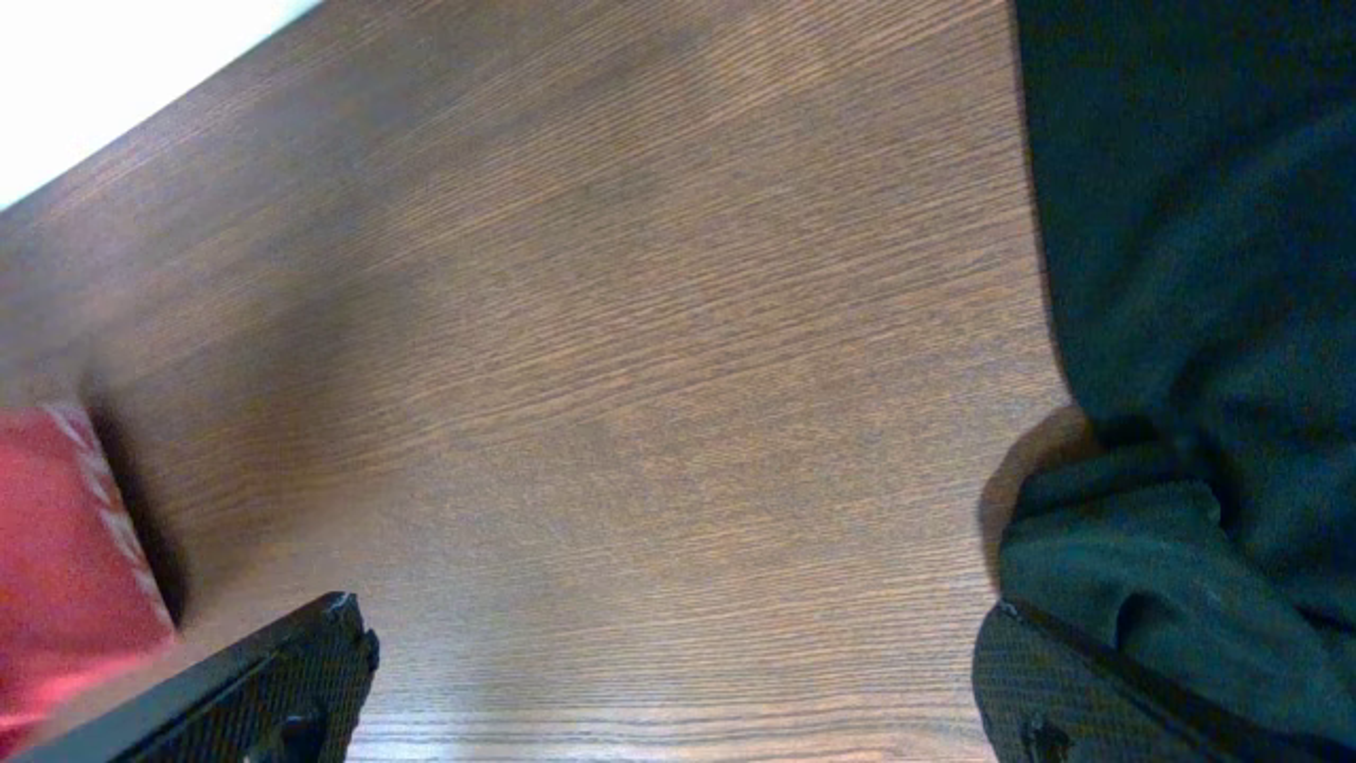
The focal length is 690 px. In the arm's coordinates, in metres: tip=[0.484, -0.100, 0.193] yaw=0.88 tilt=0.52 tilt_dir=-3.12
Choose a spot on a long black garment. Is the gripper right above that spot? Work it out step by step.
Long black garment: pixel (1179, 541)
Spot straight below the gripper: (845, 445)
Offset right in the picture ≈ 0.109 m
Offset up in the picture ≈ -0.022 m
Picture right, in the arm's axes = (cos(yaw), sin(yaw)) = (cos(0.88), sin(0.88)) = (0.637, 0.771)
Picture up, in the arm's axes = (-sin(yaw), cos(yaw)) = (-0.771, 0.637)
Move = offset right · picture right + offset up · picture up = 0.109 · (0.637, 0.771) + (-0.022) · (-0.771, 0.637) = (0.086, 0.070) m
Target = tip + move = (0.484, -0.100) + (0.086, 0.070) = (0.570, -0.030) m
Length of the move = √(0.086² + 0.070²) = 0.111 m
Lined up (within 0.02 m)? 0.111 ≥ 0.02, so no
